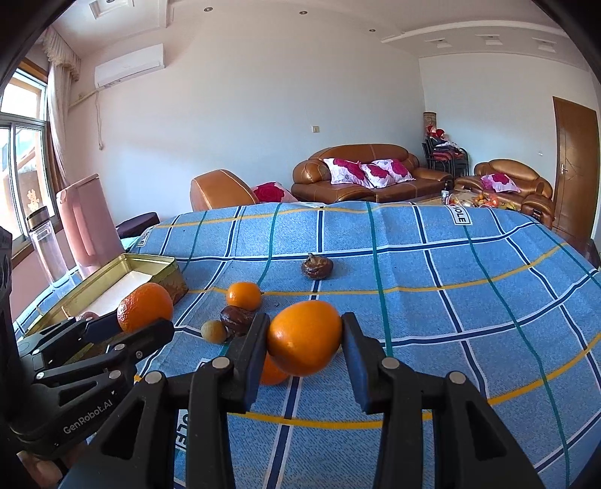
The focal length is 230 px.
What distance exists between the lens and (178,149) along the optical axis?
6.430 feet

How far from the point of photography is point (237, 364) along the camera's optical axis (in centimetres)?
7.7

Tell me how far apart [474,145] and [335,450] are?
4359 mm

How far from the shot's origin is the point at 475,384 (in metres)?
0.127

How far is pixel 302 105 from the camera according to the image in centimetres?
238.0

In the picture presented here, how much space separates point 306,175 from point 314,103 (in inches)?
40.97

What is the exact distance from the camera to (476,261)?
0.846 feet

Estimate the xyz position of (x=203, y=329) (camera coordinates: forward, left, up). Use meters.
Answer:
(0.211, 0.101, -0.071)

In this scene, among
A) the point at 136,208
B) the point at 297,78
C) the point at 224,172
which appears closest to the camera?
the point at 224,172

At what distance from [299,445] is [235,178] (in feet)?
4.788

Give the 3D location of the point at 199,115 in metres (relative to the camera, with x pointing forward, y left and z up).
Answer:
(1.911, 1.093, 1.516)

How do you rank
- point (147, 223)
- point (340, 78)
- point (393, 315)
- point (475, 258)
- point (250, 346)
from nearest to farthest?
point (250, 346) → point (393, 315) → point (475, 258) → point (147, 223) → point (340, 78)

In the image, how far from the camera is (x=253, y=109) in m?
2.155

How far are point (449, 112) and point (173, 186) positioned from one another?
444.6 centimetres

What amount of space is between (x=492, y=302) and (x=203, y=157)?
2.580m

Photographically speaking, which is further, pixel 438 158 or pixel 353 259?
pixel 438 158

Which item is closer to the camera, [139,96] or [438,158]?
[139,96]

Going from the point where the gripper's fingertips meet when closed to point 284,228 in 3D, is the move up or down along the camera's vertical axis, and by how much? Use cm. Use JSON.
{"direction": "up", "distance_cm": 8.4}

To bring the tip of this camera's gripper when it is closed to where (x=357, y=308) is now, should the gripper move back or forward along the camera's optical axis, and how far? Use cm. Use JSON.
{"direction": "forward", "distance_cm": 11.0}

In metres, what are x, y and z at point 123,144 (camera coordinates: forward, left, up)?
(1.616, 1.852, 1.180)

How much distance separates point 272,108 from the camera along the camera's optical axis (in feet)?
7.370

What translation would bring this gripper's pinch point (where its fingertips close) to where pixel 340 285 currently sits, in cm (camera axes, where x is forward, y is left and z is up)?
(15.1, -4.5, 0.4)

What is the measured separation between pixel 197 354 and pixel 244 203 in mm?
1140

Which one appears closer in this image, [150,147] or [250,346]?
[250,346]

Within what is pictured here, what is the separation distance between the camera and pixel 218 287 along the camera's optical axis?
0.981 feet

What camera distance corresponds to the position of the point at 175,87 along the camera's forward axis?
1.638 m

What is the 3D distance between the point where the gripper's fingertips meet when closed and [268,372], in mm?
58
